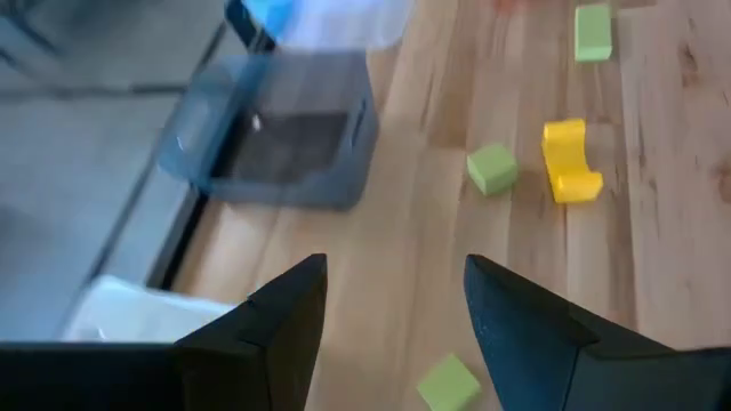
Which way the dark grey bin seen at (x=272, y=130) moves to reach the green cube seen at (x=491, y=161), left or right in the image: right.
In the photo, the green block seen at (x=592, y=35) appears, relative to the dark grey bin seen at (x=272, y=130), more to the right.
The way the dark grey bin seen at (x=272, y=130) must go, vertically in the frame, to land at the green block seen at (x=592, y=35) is up.
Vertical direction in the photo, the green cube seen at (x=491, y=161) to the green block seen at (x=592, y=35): up.
